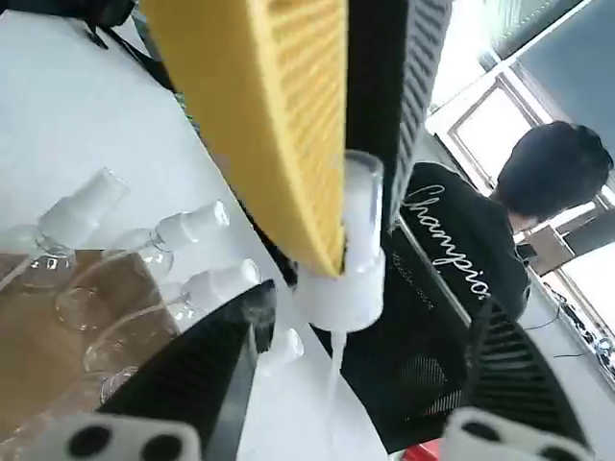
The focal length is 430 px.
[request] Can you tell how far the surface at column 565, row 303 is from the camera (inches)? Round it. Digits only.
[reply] 75
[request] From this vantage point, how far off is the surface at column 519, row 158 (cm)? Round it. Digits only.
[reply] 83
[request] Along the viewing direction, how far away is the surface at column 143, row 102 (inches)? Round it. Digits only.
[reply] 22
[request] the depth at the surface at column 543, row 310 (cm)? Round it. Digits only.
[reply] 189
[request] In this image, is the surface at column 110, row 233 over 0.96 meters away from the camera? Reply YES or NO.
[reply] NO
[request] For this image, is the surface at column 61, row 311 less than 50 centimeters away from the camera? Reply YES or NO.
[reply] YES
